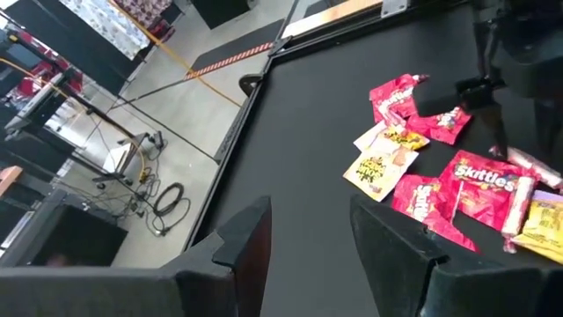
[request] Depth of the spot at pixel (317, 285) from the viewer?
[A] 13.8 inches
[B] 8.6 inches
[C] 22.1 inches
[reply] A
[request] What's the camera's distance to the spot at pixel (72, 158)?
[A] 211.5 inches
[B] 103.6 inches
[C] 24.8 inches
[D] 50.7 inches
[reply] B
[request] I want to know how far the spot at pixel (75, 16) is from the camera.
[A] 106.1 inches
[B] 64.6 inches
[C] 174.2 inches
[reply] C
